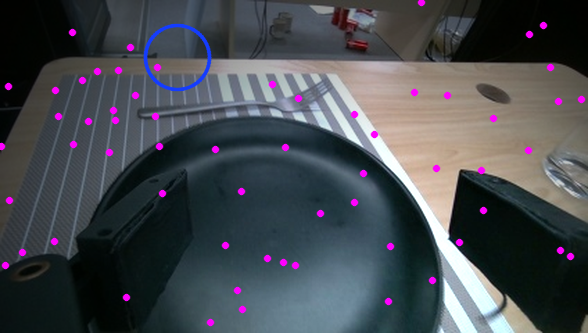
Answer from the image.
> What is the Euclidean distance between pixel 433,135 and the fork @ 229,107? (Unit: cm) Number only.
22.2
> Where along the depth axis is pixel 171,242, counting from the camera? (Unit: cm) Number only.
8.2
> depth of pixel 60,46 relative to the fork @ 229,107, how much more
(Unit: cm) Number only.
73.1
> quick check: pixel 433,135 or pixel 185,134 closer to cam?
pixel 185,134
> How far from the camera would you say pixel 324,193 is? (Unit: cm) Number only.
23.7
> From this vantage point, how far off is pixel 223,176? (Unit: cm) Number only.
22.9
